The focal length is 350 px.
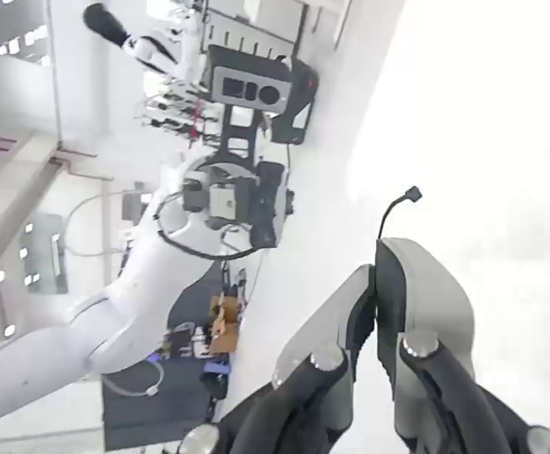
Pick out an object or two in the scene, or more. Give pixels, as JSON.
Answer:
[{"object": "thin black zip tie", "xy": [412, 193]}]

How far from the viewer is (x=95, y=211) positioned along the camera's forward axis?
692.3 cm

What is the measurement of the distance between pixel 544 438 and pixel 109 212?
7418 mm

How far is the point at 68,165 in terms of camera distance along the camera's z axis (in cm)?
710.7

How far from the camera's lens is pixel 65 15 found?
20.741 feet

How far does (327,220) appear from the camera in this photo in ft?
7.992

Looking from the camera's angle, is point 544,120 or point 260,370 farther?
point 260,370

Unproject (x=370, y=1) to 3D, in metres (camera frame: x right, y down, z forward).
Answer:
(0.603, -1.360, 2.155)

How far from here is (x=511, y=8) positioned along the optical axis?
0.329m

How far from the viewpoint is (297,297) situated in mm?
2841

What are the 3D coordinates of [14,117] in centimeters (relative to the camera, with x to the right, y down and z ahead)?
(-387.4, -164.9, 714.8)

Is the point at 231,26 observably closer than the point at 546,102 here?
No

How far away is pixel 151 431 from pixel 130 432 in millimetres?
219

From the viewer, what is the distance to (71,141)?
720.0 cm

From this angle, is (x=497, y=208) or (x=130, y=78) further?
(x=130, y=78)

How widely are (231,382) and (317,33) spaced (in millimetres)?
4202

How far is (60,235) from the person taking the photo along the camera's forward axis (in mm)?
6802

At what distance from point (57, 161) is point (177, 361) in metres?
4.207
